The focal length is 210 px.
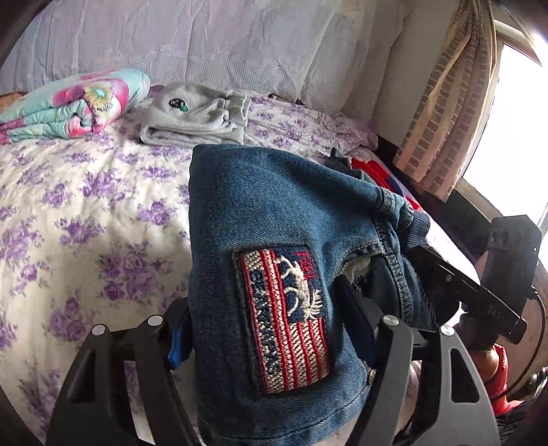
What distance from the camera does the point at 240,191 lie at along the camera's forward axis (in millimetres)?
101

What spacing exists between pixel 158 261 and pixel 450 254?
730 millimetres

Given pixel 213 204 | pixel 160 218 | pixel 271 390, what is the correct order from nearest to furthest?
pixel 271 390 → pixel 213 204 → pixel 160 218

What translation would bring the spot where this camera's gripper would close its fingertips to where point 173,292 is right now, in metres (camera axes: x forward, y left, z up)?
(0.031, 0.085, -0.023)

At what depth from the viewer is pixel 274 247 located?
3.58 inches

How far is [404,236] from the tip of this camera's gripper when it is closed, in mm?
112

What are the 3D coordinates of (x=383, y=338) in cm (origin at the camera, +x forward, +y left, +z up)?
(6.3, -4.2, -4.3)

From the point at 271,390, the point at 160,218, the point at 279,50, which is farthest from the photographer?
the point at 279,50

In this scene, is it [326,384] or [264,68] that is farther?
[264,68]

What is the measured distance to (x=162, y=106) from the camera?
0.351 meters

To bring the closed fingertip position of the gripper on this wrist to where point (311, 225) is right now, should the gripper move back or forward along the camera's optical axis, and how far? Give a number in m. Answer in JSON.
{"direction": "back", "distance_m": 0.026}

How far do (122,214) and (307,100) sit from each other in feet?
2.681

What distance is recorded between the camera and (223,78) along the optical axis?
24.47 inches

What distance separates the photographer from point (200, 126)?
369mm

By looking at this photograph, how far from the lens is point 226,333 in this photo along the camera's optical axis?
0.237ft

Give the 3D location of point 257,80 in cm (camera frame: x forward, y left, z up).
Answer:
(64.8, 5.3, 53.6)

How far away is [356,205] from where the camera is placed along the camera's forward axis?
0.133 meters

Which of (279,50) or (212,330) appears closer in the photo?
(212,330)

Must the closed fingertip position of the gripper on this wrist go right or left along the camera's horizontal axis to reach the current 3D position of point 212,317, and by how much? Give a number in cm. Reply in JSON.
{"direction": "left", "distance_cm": 2.3}

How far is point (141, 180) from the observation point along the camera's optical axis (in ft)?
0.849

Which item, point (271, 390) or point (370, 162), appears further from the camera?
point (370, 162)

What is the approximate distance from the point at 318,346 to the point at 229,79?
822mm

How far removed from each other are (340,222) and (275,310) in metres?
0.070

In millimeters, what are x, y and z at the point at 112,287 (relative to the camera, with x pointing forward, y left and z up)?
(137, 136, -53)

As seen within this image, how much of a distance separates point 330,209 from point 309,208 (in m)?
0.020

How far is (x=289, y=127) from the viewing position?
684 mm

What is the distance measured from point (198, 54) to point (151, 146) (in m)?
0.499
